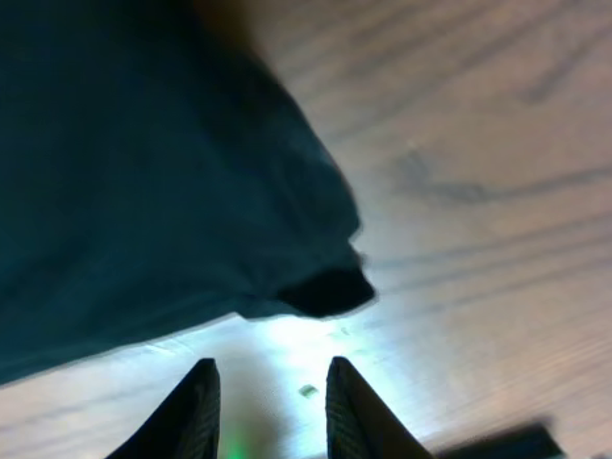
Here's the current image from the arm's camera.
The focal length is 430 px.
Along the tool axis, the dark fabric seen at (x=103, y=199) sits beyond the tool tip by 72 millimetres.
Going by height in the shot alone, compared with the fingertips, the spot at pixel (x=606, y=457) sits lower.
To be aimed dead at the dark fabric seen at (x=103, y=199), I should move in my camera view up.
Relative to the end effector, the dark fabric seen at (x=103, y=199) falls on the left.
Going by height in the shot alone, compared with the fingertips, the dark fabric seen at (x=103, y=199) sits higher.
